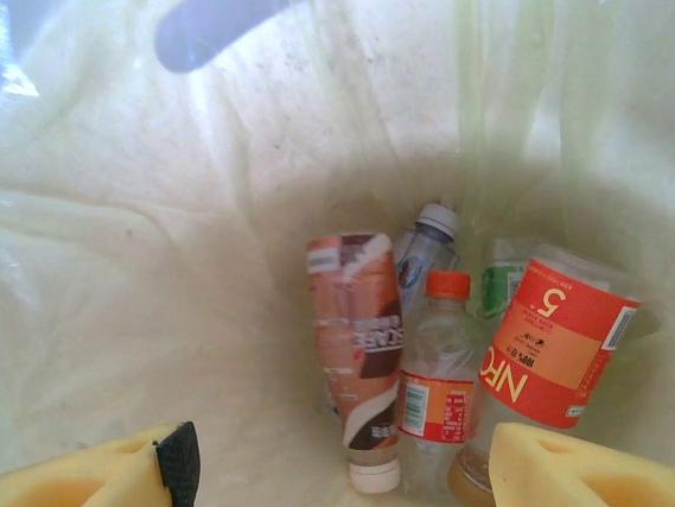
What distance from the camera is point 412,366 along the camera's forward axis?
30.5 centimetres

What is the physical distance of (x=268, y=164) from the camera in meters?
0.261

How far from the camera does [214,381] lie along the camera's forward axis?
251mm

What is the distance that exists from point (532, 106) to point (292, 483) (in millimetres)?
233

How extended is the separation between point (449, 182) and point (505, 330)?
0.362 feet

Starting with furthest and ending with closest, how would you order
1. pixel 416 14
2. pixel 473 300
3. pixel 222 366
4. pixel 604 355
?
pixel 473 300 > pixel 222 366 > pixel 604 355 > pixel 416 14

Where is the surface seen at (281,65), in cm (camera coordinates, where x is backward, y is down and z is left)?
(-21.8, -8.6, 2.6)

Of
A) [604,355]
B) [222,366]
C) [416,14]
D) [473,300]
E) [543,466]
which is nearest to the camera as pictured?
[543,466]

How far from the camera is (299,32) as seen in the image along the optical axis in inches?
8.10

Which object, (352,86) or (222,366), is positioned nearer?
(352,86)

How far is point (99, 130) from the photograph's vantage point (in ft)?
0.585

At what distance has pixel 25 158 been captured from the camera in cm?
16.1

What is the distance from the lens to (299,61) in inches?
8.61

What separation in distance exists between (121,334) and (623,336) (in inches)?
9.78

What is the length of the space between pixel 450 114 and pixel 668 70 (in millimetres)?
110

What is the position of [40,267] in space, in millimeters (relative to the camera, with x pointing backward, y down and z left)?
(-171, 5, 109)

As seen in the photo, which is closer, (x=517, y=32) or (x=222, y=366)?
(x=517, y=32)

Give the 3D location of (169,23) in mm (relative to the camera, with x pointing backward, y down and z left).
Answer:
(-181, -88, 64)

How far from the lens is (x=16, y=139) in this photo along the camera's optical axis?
158mm

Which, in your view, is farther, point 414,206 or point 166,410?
point 414,206

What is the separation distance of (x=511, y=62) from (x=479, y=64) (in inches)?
0.58

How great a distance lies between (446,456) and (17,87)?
0.938 feet

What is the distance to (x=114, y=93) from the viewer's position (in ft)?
0.585
